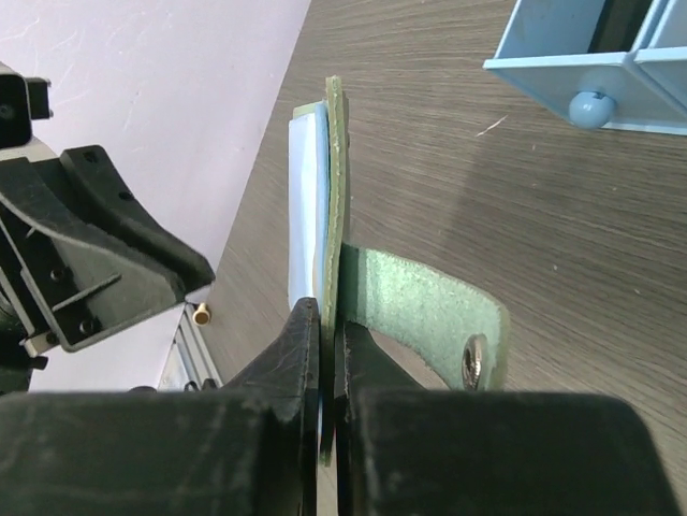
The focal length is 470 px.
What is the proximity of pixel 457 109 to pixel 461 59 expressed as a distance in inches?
1.63

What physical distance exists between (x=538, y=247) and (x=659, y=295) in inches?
2.72

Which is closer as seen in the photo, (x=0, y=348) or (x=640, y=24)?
(x=640, y=24)

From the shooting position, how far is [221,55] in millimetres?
673

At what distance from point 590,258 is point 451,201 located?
0.113 m

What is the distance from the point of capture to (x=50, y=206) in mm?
221

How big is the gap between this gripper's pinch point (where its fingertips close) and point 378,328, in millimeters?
38

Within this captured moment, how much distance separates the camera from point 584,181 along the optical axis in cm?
25.2

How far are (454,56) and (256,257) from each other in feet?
1.129

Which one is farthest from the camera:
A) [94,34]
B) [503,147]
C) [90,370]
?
[90,370]

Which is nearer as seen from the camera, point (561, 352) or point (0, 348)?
point (561, 352)

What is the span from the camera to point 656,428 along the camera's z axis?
0.654 ft

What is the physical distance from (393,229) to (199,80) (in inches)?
17.78

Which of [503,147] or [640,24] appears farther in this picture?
[503,147]

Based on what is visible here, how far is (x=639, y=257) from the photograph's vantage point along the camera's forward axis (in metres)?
0.221

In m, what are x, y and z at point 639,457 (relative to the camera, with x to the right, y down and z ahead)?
(0.020, 0.014, 0.032)

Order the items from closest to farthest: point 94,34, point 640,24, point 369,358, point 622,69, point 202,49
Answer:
point 369,358, point 622,69, point 640,24, point 94,34, point 202,49

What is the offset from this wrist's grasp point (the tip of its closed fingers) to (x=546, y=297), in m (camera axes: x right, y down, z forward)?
(0.116, 0.004, 0.106)

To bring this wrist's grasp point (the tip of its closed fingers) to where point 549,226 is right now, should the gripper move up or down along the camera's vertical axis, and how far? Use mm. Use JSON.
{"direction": "up", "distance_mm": 35}

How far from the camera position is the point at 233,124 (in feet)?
2.336

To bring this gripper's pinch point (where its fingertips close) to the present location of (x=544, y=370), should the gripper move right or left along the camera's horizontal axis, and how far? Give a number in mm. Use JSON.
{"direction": "right", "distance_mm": 112}

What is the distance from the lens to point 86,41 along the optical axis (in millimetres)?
599

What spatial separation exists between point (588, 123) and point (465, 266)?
0.120 meters

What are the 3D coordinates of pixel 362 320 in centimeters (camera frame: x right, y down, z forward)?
(0.5, 1.6, 11.8)

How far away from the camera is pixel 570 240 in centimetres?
25.2

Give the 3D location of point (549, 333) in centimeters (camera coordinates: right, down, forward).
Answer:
(11.1, 4.1, 25.0)

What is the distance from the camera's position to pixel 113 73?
62.4 cm
